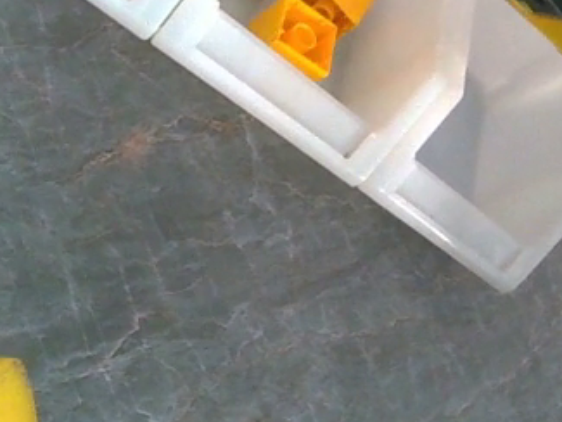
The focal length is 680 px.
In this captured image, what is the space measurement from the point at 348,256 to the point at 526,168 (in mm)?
136

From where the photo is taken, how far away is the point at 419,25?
34.9 centimetres

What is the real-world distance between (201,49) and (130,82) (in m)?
0.038

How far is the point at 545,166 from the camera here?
0.393 meters

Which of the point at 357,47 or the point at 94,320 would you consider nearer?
the point at 94,320

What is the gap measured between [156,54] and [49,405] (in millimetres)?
156

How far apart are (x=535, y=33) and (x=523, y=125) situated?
62mm

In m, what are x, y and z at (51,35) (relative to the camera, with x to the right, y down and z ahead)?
(-0.095, -0.073, 0.287)

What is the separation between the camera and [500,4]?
41.6cm

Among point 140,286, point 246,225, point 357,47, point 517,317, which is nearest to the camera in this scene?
point 140,286

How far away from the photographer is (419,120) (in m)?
0.320

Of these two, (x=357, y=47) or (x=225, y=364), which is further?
(x=357, y=47)

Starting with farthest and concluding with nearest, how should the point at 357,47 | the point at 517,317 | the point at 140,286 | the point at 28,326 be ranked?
the point at 517,317
the point at 357,47
the point at 140,286
the point at 28,326

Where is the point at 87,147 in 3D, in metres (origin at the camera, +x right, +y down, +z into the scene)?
(-0.078, -0.026, 0.283)

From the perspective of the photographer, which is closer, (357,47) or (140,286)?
(140,286)

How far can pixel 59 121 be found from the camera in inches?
10.98

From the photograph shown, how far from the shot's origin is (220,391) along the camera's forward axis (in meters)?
0.289

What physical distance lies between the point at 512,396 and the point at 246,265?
195 millimetres

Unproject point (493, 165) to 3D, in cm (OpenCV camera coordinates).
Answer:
(14.0, -3.0, 43.5)

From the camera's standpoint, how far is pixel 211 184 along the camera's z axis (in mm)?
315

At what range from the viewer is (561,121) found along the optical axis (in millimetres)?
404

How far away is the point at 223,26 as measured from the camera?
28.6 centimetres

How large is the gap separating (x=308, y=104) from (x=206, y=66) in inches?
1.97
